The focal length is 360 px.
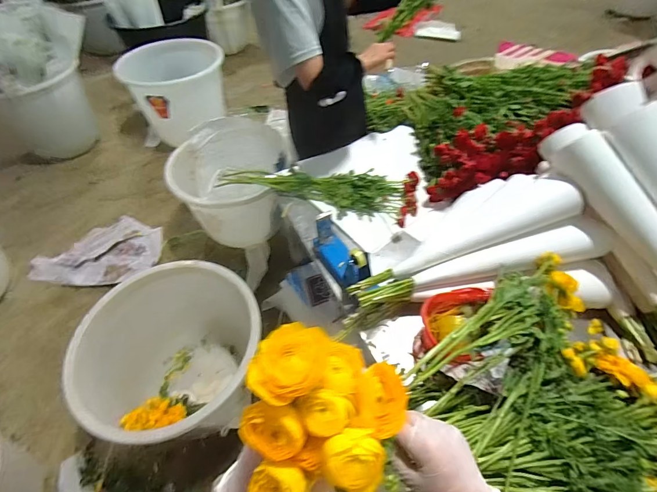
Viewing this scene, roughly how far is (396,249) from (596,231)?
1.389 ft

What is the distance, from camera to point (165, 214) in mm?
2326

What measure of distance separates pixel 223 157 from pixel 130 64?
94.7 centimetres

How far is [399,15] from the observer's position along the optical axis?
3.681 feet

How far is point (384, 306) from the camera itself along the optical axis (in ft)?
2.53

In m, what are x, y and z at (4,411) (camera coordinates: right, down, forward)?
(-1.269, 0.649, 1.406)

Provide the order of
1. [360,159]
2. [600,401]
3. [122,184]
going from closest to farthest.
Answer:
[600,401] < [360,159] < [122,184]

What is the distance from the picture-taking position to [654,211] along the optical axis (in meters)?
0.66

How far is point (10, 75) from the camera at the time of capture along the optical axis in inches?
77.14

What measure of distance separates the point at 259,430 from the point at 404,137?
1.14m

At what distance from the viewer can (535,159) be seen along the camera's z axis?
0.93 metres

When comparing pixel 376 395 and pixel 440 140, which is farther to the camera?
pixel 440 140

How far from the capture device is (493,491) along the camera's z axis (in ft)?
1.23

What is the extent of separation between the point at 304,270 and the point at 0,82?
204.8 cm

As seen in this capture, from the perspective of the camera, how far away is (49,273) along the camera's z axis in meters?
1.85

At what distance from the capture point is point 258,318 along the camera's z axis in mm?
1168

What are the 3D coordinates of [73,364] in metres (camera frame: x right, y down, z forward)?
(-0.758, 0.351, 1.067)

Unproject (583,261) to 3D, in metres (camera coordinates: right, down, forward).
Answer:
(0.581, 0.035, 0.820)

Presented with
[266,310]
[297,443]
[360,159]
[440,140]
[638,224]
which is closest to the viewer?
[297,443]

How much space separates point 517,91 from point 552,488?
3.111ft

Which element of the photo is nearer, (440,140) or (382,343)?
(382,343)

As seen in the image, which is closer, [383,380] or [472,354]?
[383,380]

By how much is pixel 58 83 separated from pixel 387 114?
2057 mm
